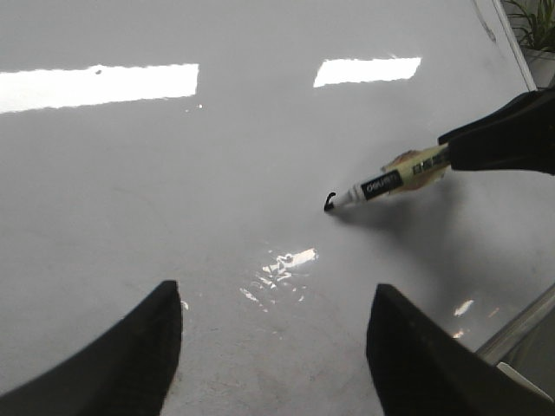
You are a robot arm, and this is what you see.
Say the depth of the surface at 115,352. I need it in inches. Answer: 3.0
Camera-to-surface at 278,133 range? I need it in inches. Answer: 12.2
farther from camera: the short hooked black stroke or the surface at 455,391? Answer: short hooked black stroke
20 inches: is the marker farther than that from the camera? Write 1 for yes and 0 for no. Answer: 0
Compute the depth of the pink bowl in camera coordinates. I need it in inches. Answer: Pink bowl not visible.
